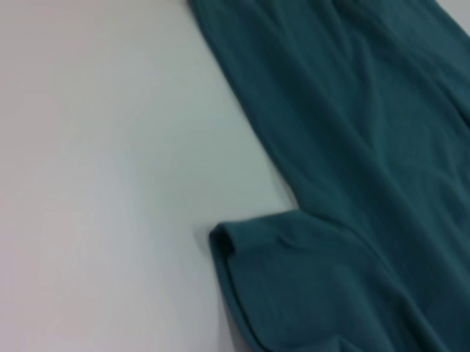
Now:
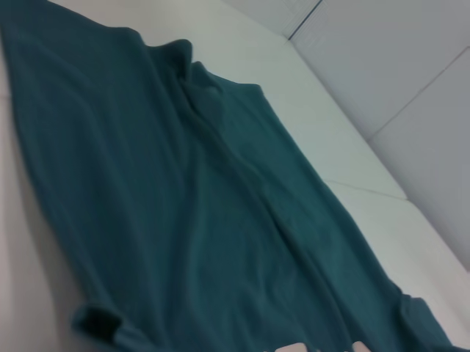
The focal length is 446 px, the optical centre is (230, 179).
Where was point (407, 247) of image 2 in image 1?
out of view
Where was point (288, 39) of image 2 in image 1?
out of view
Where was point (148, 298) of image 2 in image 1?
[346, 183]
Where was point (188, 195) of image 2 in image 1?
[360, 86]
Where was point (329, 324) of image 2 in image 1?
out of view
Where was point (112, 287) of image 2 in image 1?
[309, 173]
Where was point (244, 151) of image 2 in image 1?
[409, 38]
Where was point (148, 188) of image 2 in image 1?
[320, 80]
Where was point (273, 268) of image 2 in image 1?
[465, 157]
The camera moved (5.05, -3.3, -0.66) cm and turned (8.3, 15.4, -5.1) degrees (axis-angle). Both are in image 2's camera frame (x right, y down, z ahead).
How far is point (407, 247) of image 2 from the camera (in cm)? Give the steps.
In image 1: out of view, so can't triangulate
Depth ~ 73.9 cm
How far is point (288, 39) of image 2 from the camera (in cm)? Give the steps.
In image 1: out of view, so can't triangulate
Depth ~ 124.2 cm
